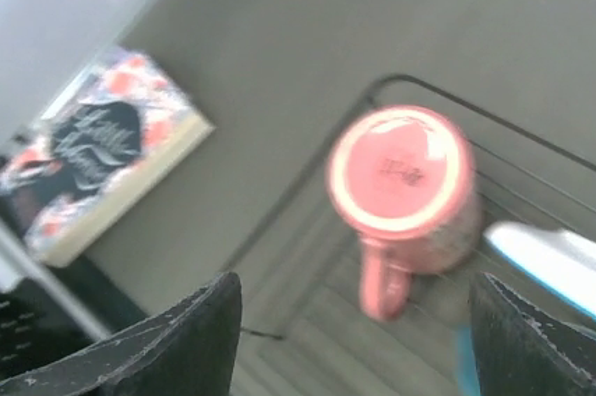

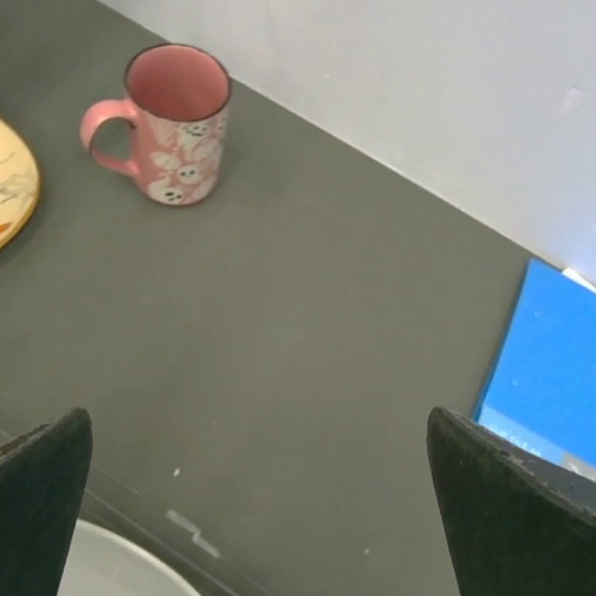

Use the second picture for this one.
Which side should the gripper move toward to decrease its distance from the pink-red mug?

Left

